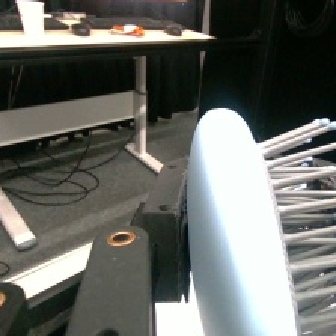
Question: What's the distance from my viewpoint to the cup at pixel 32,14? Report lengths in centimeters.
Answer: The cup at pixel 32,14 sits about 108.5 cm away.

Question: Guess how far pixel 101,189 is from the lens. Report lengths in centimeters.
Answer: 168.0 cm, roughly.

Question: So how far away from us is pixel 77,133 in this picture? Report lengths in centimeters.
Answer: Estimated at 209.8 cm.

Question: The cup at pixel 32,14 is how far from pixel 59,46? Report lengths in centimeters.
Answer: I'd say 23.1 cm.

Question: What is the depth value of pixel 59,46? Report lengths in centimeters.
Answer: About 94.9 cm.

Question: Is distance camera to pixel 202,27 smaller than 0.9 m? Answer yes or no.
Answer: No.

